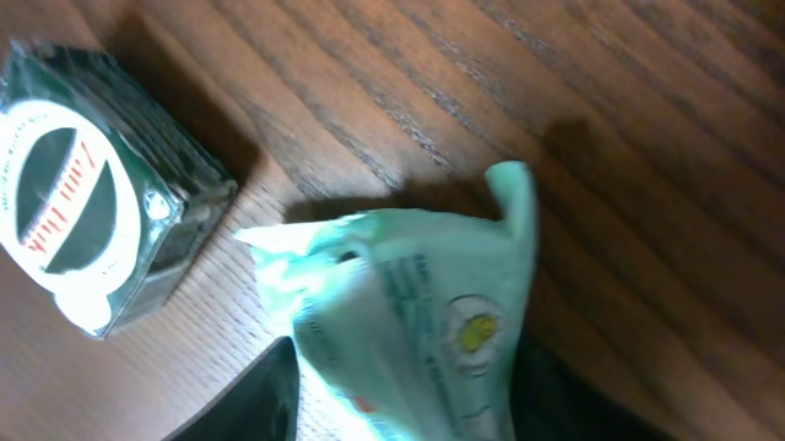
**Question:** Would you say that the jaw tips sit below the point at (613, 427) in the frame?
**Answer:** no

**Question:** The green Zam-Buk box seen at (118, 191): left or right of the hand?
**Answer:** left

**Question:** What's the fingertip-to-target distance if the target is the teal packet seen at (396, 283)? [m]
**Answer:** ~0.03 metres

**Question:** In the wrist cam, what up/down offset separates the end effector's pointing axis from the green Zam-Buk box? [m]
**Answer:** up: 0.03 metres

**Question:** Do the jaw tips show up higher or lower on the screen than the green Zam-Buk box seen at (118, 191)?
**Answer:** lower

